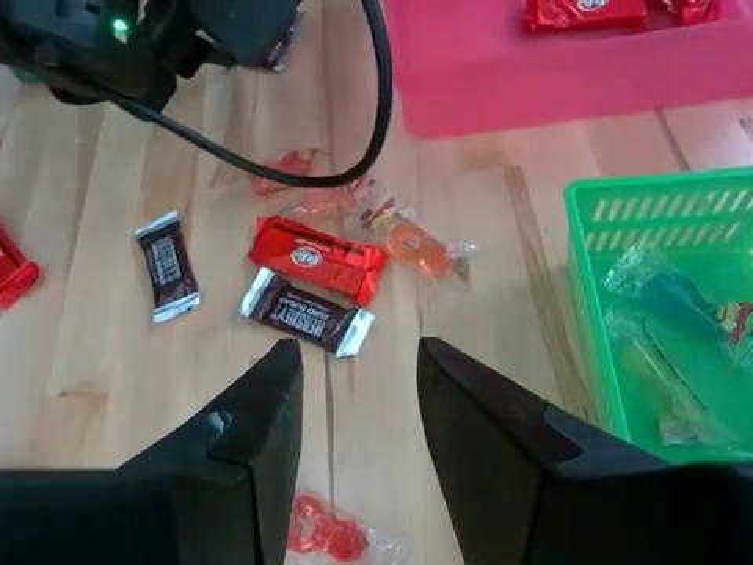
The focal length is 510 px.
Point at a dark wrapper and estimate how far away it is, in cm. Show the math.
Location: (283, 306)
Opposite edges: (249, 289), (364, 339)
Size in the image = √((364 − 249)² + (339 − 289)²) = 125 px
Actual size ≈ 7.5 cm
Distance from the camera = focal length × actual size / size in the image = 510 × 7.5 / 125 = 30.6 cm
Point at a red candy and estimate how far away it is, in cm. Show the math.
Location: (331, 261)
Opposite edges: (256, 238), (378, 279)
Size in the image = √((378 − 256)² + (279 − 238)²) = 129 px
Actual size ≈ 8.2 cm
Distance from the camera = focal length × actual size / size in the image = 510 × 8.2 / 129 = 32.4 cm
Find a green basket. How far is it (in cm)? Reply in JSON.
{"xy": [736, 220], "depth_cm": 25.6}
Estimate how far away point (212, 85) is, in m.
0.41
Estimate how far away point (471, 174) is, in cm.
32.7
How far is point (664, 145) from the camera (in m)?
0.31
